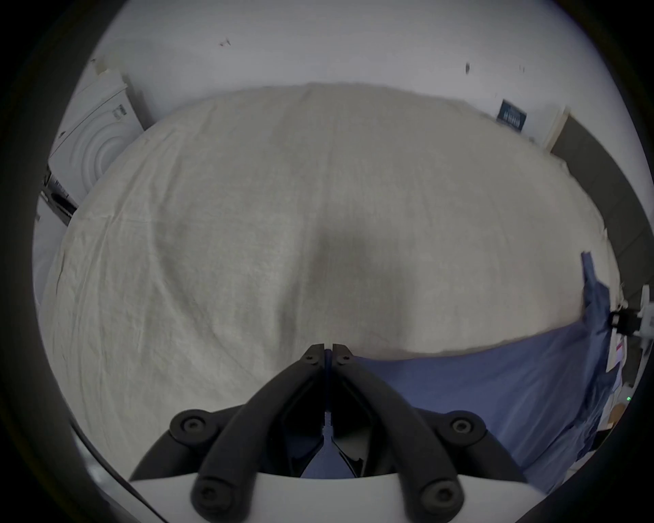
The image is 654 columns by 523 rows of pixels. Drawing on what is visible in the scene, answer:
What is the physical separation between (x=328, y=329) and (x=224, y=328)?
81 mm

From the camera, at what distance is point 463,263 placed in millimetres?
154

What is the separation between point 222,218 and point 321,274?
12.1 centimetres

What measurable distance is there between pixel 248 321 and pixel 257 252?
59 millimetres

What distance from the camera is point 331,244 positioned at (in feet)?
0.53

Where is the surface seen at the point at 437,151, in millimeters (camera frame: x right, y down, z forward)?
(171, -172, 237)

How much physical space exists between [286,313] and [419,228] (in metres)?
0.14

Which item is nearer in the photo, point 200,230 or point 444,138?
point 200,230

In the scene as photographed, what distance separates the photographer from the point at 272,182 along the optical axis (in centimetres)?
19.9

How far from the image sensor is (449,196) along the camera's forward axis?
19.1cm

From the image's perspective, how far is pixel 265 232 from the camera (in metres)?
0.17

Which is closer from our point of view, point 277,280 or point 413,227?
point 277,280

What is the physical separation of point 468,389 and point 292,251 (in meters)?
0.19

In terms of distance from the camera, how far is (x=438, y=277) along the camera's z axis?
0.487 feet

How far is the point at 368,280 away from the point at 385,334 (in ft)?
0.14

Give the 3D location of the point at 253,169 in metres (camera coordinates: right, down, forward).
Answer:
(-0.093, -0.116, 0.212)

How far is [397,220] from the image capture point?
17.3 centimetres

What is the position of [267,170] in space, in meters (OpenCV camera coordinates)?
(-0.072, -0.111, 0.209)

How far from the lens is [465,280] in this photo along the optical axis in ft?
0.48

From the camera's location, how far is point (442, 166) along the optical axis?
0.715 ft

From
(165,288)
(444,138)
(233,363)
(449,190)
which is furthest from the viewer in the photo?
(444,138)

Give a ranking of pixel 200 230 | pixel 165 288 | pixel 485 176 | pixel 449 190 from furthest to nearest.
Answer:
pixel 485 176, pixel 449 190, pixel 200 230, pixel 165 288

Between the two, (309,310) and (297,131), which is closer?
(309,310)
